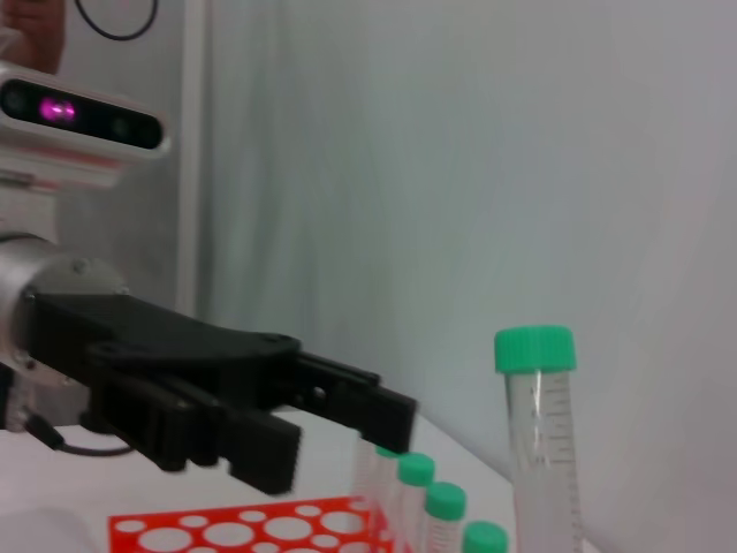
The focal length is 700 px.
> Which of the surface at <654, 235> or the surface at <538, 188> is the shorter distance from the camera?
The surface at <654, 235>.
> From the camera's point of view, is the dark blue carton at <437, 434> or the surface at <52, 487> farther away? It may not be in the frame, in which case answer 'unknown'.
unknown
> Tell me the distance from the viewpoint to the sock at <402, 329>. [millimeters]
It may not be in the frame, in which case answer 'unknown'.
unknown
